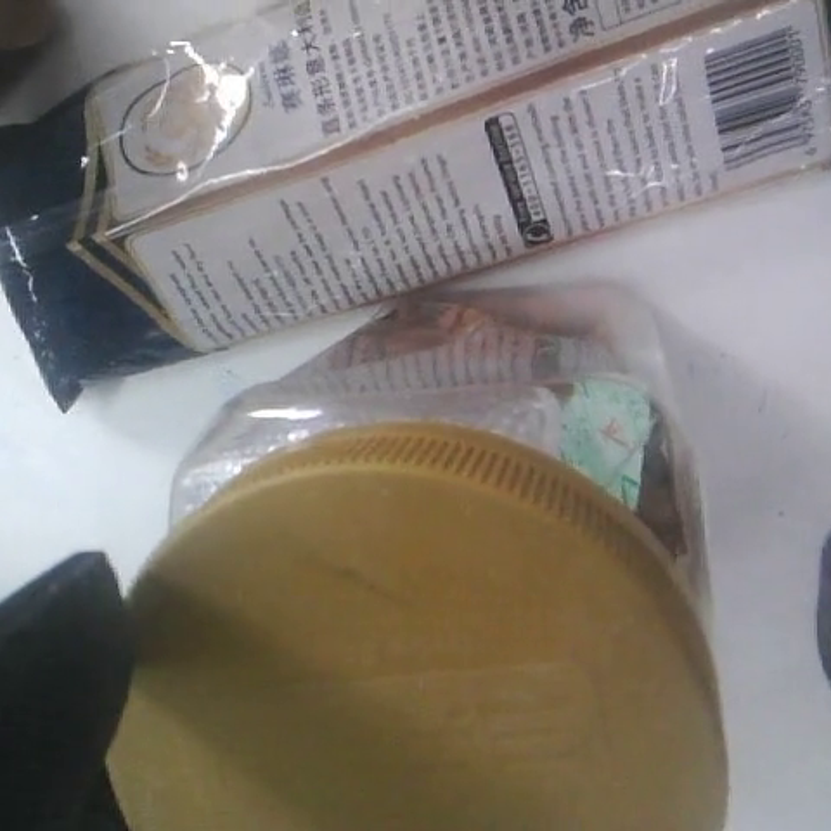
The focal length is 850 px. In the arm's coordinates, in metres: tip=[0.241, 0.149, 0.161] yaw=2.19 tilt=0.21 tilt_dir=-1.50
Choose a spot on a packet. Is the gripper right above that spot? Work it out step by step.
Packet: pixel (457, 156)
Spot straight below the gripper: (467, 618)
Error right in the image ≈ -0.025 m
Error up in the image ≈ 0.065 m
Image right, in the arm's axes = (cos(yaw), sin(yaw)) = (cos(2.19), sin(2.19)) = (-0.580, 0.814)
Image up, in the arm's axes = (-sin(yaw), cos(yaw)) = (-0.814, -0.580)
Move = error right × image right + error up × image up = -0.025 × (-0.580, 0.814) + 0.065 × (-0.814, -0.580) = (-0.038, -0.058) m
Target = tip + move = (0.241, 0.149) + (-0.038, -0.058) = (0.203, 0.091) m
Length of the move = √((-0.038)² + (-0.058)²) = 0.069 m
Lined up (within 0.02 m)? 0.069 ≥ 0.02, so no
